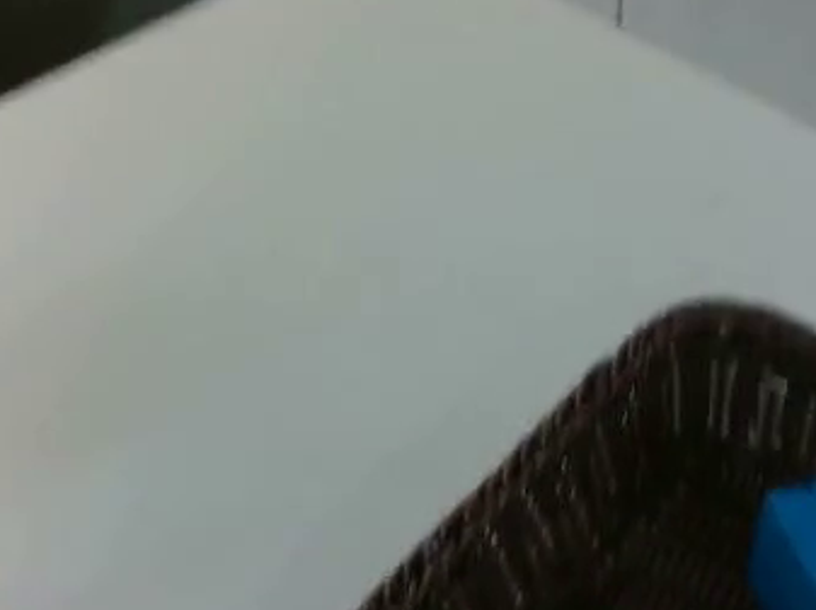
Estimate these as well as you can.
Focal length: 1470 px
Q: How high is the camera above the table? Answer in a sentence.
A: The camera is at 0.496 meters.
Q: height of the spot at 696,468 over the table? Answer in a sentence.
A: It's 0.016 meters up.
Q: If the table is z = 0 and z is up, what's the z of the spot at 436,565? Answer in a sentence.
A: It's 0.070 meters up.
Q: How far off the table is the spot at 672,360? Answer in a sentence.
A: Its height is 0.063 meters.
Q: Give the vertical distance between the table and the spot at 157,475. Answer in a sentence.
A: Its height is 0.000 meters.
